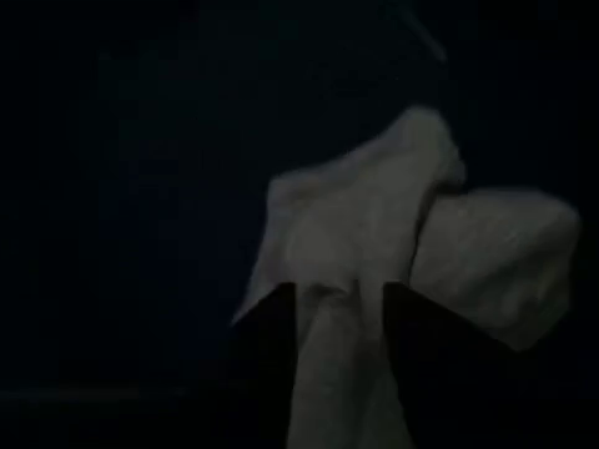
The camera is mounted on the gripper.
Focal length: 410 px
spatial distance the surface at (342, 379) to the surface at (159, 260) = 12.8 centimetres.
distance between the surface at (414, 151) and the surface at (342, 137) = 6.0 centimetres.
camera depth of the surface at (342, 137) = 21.7 centimetres.
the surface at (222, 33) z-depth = 24.3 centimetres.
